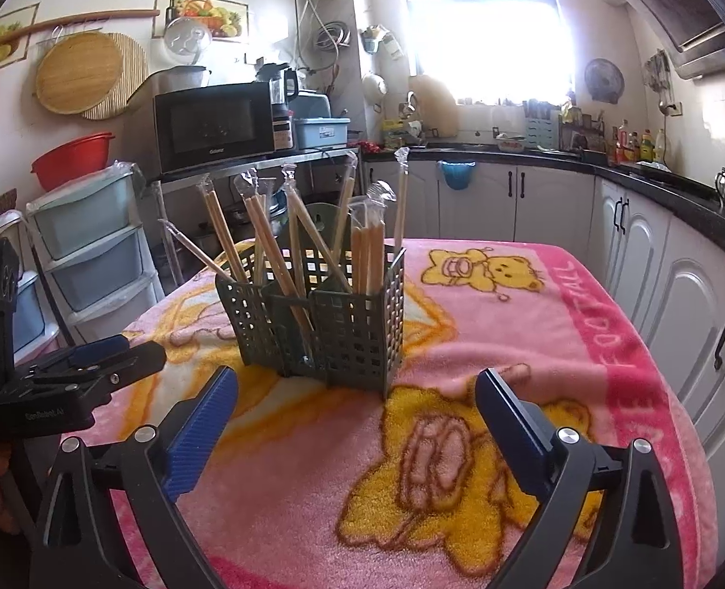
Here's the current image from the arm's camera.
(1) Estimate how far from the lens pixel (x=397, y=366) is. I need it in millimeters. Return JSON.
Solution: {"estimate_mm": 304}
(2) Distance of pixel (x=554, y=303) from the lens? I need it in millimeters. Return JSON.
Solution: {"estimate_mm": 377}
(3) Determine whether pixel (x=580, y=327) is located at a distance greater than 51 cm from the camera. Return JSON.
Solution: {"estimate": false}
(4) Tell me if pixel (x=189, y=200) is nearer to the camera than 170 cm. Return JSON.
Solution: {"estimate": true}
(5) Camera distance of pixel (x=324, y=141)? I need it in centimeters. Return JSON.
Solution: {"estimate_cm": 137.0}
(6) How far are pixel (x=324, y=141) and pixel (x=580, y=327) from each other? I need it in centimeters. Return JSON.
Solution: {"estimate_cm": 140.6}
